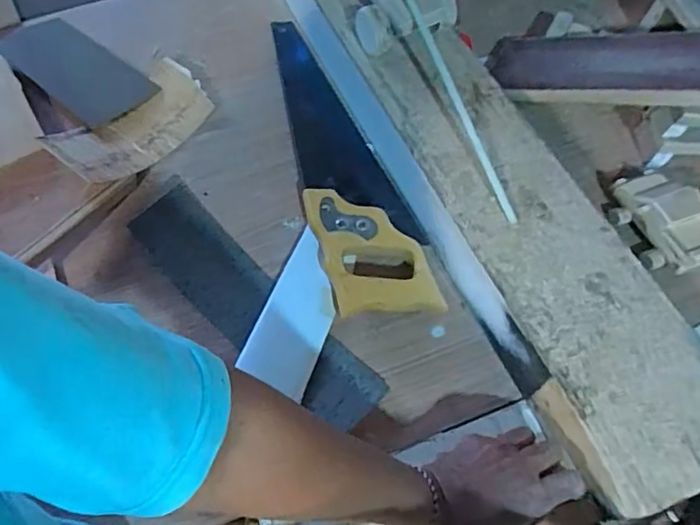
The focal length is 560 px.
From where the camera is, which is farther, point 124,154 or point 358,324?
point 124,154

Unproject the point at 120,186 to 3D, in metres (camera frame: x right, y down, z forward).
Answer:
(-0.236, -0.078, 0.545)

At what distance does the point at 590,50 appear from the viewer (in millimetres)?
638

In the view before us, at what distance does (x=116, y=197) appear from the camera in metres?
0.541

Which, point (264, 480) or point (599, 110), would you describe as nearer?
point (264, 480)

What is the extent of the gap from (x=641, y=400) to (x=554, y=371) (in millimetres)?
63

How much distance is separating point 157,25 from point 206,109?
171 mm

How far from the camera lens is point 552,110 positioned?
0.642 meters

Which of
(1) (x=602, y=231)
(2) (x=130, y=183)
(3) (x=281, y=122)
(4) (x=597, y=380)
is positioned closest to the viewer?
(4) (x=597, y=380)

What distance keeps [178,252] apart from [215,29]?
0.329 meters

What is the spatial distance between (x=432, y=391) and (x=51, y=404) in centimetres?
36.9

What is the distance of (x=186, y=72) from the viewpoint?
634 millimetres

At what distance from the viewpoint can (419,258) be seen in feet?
1.727

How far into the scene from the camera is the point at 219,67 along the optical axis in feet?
2.152

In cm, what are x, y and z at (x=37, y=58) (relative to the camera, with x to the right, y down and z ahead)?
(-38.4, -25.0, 63.5)

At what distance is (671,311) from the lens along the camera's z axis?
0.478 metres

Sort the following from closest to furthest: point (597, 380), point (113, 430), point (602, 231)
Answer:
1. point (113, 430)
2. point (597, 380)
3. point (602, 231)

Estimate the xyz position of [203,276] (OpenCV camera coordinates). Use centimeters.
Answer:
(-13.9, 1.4, 51.5)

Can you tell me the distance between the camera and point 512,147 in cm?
54.5

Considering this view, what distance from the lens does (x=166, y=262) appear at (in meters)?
0.516

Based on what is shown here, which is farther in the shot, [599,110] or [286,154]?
[599,110]

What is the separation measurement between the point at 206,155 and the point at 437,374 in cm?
32.7

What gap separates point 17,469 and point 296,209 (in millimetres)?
413
